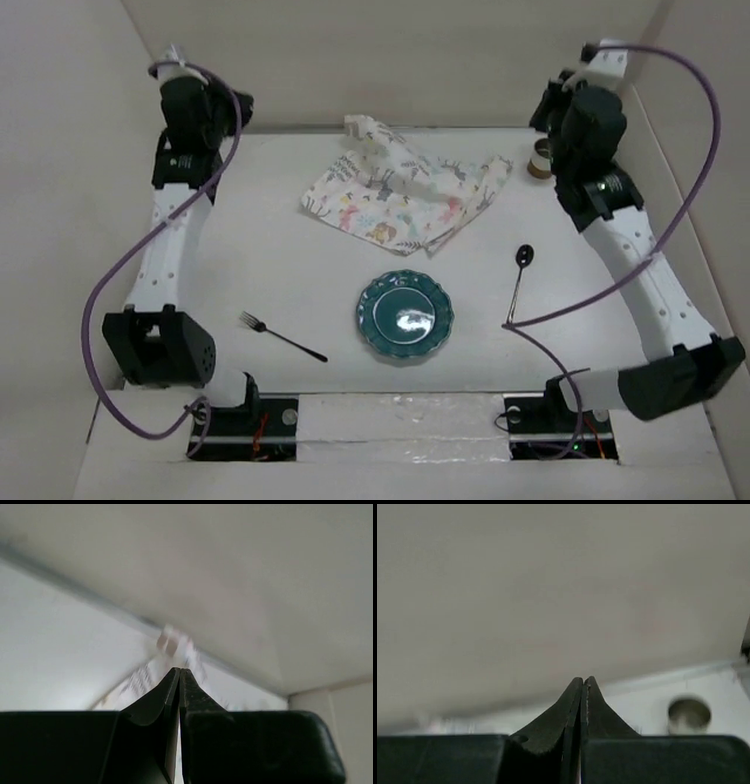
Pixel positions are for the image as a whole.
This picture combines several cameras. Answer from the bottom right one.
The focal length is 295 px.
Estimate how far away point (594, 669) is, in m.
0.68
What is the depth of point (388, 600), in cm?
47.7
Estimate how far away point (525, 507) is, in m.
0.41
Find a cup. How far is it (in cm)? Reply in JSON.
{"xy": [687, 715], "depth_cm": 51.3}
